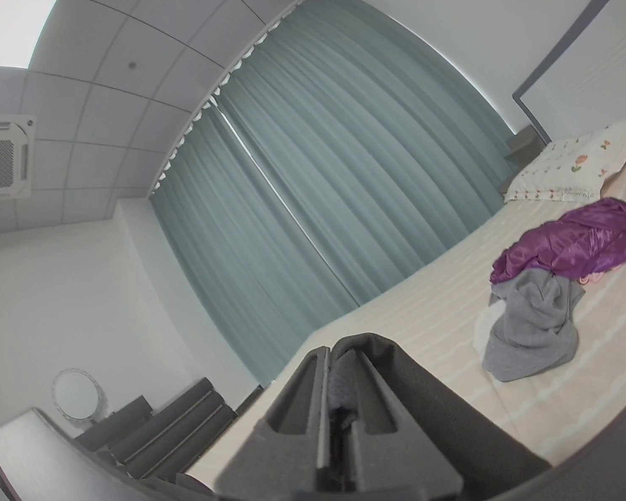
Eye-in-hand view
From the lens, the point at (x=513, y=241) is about 58cm away.
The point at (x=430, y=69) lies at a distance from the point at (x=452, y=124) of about 47cm.
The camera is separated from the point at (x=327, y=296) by 177cm.
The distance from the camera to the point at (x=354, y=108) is 141cm.
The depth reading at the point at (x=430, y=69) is 114cm.
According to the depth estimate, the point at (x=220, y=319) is 235cm from the camera.
